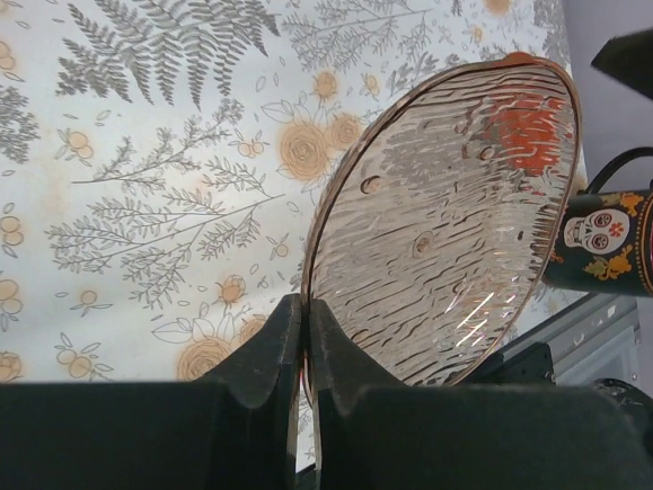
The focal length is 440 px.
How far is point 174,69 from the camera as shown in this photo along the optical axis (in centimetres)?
28.5

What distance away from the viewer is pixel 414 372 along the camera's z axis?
21.0 centimetres

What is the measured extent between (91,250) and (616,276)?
43.6cm

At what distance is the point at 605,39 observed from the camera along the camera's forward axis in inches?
20.54

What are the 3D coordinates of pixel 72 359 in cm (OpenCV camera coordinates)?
(-15.1, 6.8, 25.4)

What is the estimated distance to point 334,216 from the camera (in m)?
0.149

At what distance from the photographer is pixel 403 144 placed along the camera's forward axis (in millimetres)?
155

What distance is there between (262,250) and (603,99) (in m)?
0.467

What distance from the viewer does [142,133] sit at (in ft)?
0.901

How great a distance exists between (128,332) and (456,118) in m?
0.226

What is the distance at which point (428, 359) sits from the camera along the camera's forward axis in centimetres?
21.3

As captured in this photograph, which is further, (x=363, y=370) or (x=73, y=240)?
(x=73, y=240)

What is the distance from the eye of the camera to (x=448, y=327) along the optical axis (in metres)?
0.215

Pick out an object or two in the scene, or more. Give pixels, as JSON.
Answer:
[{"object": "clear pinkish ribbed plate", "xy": [442, 230]}]

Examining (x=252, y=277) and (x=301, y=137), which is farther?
(x=301, y=137)

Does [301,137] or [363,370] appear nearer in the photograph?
[363,370]

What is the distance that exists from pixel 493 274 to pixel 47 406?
211mm

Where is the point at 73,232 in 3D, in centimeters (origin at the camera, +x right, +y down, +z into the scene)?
(-14.9, -0.7, 25.4)
